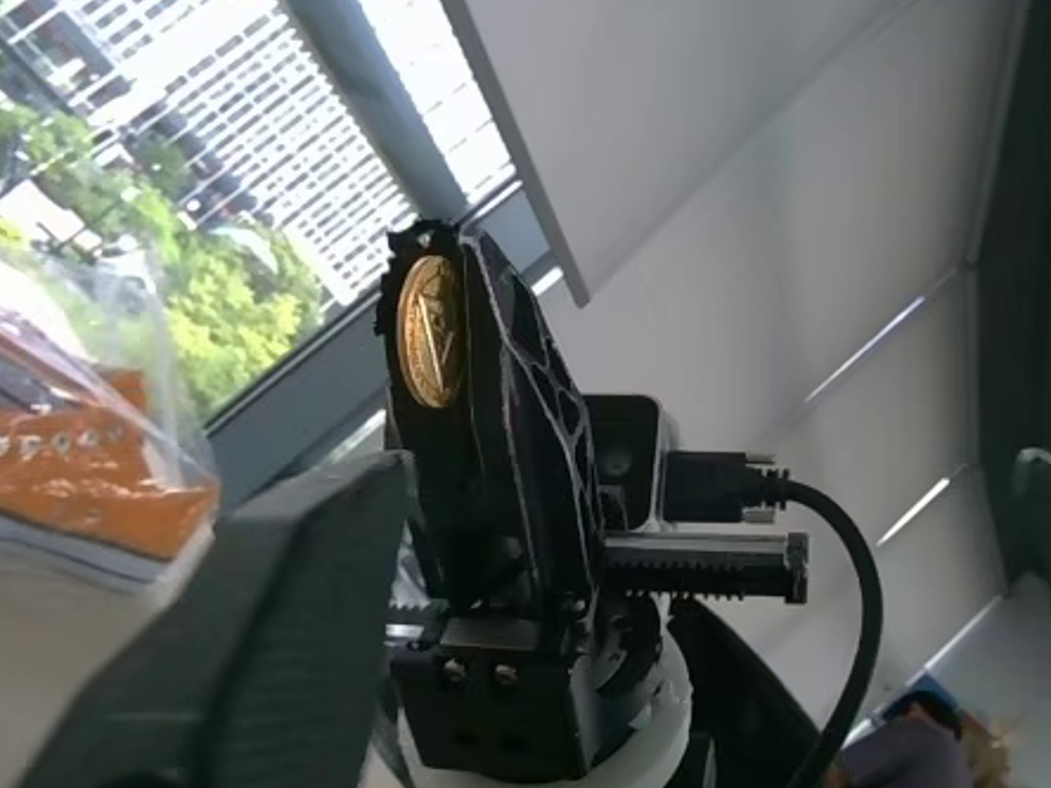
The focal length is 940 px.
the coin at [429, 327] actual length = 25 mm
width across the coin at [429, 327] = 11 mm
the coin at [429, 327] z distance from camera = 155 mm
